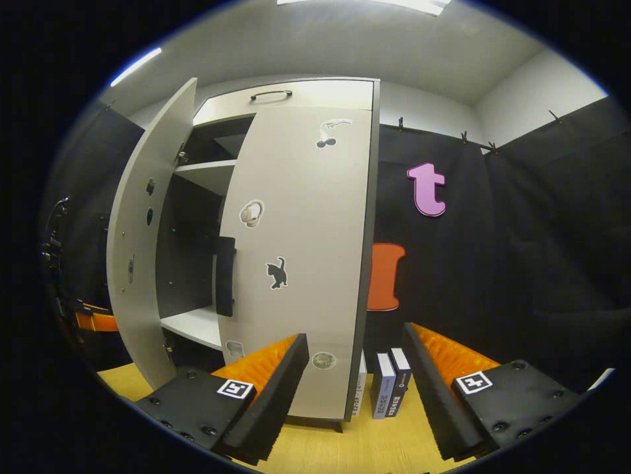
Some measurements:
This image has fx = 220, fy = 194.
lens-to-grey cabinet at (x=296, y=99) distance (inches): 16.1
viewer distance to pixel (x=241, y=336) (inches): 12.9
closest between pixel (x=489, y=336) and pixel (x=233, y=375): pixel (x=233, y=375)
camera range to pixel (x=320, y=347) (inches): 12.3
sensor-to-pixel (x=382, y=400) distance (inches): 16.0
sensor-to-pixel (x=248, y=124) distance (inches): 18.6
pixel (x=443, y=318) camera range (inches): 28.7
